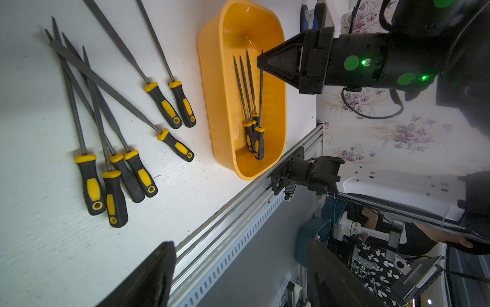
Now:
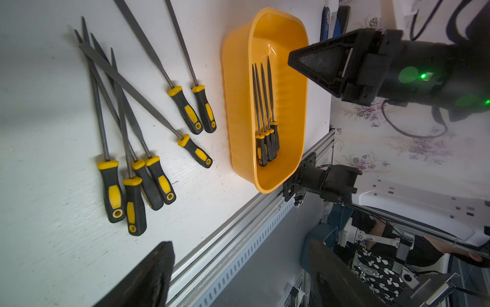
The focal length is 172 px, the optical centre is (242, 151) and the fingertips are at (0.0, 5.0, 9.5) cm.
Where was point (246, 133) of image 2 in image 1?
[225, 124]
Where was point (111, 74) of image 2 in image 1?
[84, 71]
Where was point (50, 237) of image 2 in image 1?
[29, 230]
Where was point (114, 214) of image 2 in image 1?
[94, 206]
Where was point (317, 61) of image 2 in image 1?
[281, 61]
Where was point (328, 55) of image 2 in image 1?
[288, 54]
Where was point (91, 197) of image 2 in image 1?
[70, 191]
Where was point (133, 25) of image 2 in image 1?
[105, 25]
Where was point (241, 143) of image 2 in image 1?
[220, 132]
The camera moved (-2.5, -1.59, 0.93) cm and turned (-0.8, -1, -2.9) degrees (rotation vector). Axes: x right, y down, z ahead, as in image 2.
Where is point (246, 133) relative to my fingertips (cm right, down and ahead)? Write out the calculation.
Same point in image 1: (225, 124)
Lens distortion: small
Without the rotation = (225, 124) rotated by (0.8, 1, 2.9) degrees = (229, 121)
Disparity in x = 229 - 246 = -17 px
Pixels from centre = 229 - 242 = -13 px
Depth = (focal length * move right - pixels from centre * move ahead) / disparity = (172 * (-2.5) - (-13) * 0.93) / (-17) = (-430 - (-12.09)) / (-17) = -417.91 / (-17) = 24.6 cm
Right of the camera ~ 0.6 cm
Down from the camera ~ -2.3 cm
Offset = (right, down, depth) - fingertips = (0.6, -2.3, 24.6) - (0.0, 5.0, 9.5) = (0.6, -7.3, 15.1) cm
Would closing now pinch that exact spot? no
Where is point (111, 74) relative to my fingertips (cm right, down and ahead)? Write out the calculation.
Same point in image 1: (84, 71)
Lens distortion: small
Without the rotation = (84, 71) rotated by (0.8, 1, 2.9) degrees = (93, 62)
Disparity in x = 93 - 111 = -18 px
Pixels from centre = 93 - 242 = -149 px
Depth = (focal length * move right - pixels from centre * move ahead) / disparity = (172 * (-2.5) - (-149) * 0.93) / (-18) = (-430 - (-138.57)) / (-18) = -291.43 / (-18) = 16.2 cm
Right of the camera ~ -12.3 cm
Down from the camera ~ -6.8 cm
Offset = (right, down, depth) - fingertips = (-12.3, -6.8, 16.2) - (0.0, 5.0, 9.5) = (-12.3, -11.8, 6.7) cm
Would closing now pinch that exact spot? no
